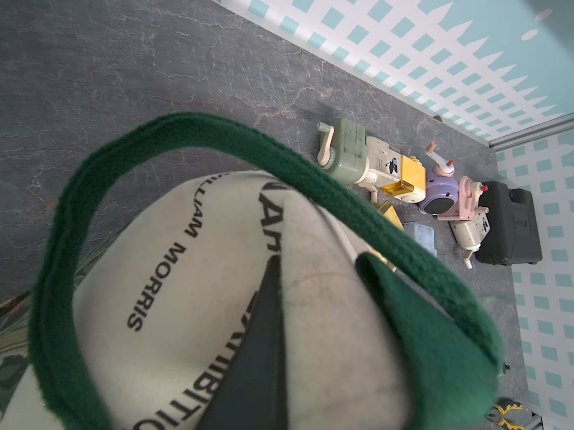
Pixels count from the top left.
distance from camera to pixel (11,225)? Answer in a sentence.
Pixel (11,225) sits 20 cm from the camera.
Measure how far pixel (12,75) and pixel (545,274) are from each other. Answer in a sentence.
Pixel (12,75) and pixel (545,274) are 110 cm apart.
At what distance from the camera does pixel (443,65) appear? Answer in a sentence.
The distance from the camera to pixel (443,65) comes out to 49 cm.
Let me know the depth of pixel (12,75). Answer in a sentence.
The depth of pixel (12,75) is 22 cm.
